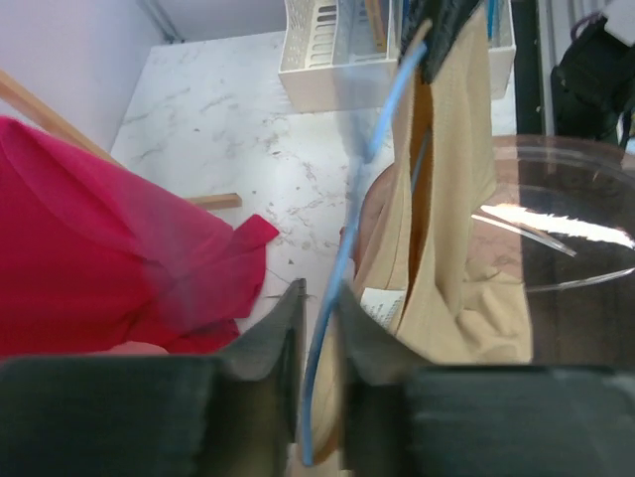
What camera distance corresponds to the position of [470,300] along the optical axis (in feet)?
1.446

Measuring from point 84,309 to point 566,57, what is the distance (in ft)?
1.938

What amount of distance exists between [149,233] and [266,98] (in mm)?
424

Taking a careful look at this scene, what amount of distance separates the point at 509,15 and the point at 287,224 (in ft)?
1.349

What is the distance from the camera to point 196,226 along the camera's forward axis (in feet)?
1.247

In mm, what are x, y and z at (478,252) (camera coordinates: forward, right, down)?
(490, 196, 17)

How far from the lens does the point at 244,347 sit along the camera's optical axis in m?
0.083

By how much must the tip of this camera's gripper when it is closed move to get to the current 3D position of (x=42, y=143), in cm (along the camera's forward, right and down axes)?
(10.3, -18.2, -8.1)

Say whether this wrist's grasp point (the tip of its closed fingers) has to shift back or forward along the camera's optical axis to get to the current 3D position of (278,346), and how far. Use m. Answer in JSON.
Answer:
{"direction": "back", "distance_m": 0.065}

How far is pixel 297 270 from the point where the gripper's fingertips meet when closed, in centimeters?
39.9

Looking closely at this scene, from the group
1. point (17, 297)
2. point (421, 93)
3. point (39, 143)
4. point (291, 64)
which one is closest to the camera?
point (421, 93)

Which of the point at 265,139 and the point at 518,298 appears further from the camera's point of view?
the point at 265,139

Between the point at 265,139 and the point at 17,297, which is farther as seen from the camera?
the point at 265,139

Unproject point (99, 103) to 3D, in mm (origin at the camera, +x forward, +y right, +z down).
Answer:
(712, -413, -251)

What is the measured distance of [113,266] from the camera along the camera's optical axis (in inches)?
15.05

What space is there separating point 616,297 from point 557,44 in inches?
15.35

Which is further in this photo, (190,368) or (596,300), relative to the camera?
(596,300)

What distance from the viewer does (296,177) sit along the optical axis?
1.987ft

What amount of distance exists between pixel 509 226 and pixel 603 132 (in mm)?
169

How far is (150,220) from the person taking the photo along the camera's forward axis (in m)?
0.335

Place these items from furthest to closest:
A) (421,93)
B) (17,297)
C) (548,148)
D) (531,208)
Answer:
(531,208) > (548,148) > (17,297) > (421,93)

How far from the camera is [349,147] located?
601 millimetres

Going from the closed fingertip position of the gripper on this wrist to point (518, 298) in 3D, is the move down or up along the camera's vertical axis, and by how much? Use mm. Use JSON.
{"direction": "down", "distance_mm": 47}

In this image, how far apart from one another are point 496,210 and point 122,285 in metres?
0.460

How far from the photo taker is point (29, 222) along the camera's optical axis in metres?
0.288

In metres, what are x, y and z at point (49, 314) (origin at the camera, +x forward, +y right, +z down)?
(0.372, -0.265, 0.072)

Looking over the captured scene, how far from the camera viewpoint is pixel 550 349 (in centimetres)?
43.2
